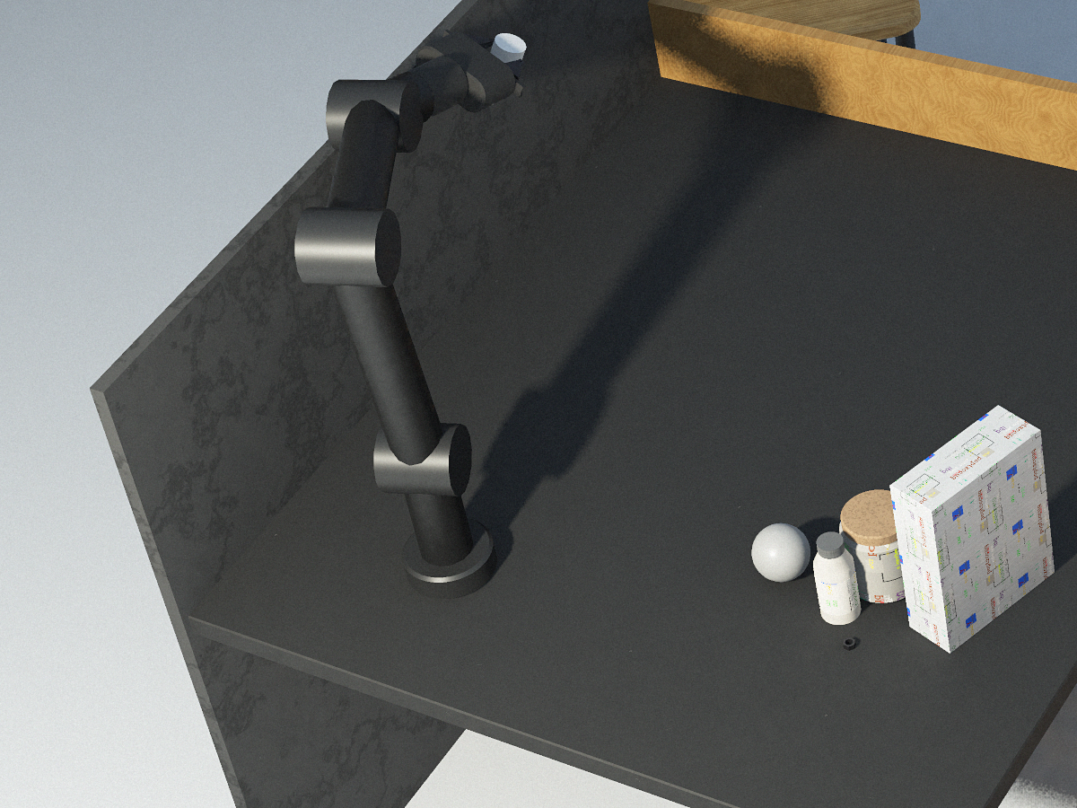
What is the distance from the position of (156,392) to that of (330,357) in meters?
0.336

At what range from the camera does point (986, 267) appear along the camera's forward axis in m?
4.120

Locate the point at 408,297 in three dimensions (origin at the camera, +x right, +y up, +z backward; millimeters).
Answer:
(-162, 133, -4134)

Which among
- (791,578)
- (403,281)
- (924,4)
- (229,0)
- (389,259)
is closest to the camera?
(389,259)

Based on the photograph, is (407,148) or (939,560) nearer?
(939,560)

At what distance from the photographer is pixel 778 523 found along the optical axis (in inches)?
147.76

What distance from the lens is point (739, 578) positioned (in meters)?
3.786

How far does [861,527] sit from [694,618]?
22.7cm

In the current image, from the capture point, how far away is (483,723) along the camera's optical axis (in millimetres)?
3694

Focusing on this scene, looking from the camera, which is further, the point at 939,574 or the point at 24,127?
the point at 24,127

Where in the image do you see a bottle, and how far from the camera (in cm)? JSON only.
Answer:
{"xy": [836, 580], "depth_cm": 365.7}

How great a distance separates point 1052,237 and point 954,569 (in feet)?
2.336

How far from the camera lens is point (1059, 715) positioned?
435.5 centimetres

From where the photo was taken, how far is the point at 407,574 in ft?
12.646

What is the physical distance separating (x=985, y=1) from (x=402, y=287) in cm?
180.4

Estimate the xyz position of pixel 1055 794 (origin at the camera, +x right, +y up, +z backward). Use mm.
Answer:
(664, -502, -4255)

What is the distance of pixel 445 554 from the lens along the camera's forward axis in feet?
12.542

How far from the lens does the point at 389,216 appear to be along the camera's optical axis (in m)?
3.497

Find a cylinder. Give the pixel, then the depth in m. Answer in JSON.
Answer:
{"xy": [508, 48], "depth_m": 3.986}
